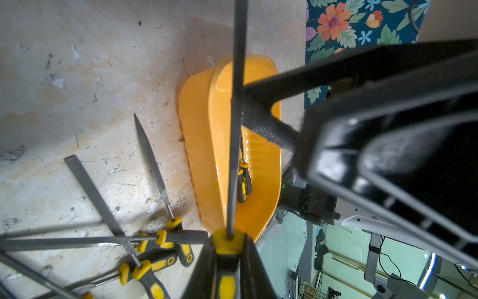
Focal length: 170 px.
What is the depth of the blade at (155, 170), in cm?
17.9
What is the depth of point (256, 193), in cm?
33.7
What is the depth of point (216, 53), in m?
0.238
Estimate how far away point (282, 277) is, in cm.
63.2
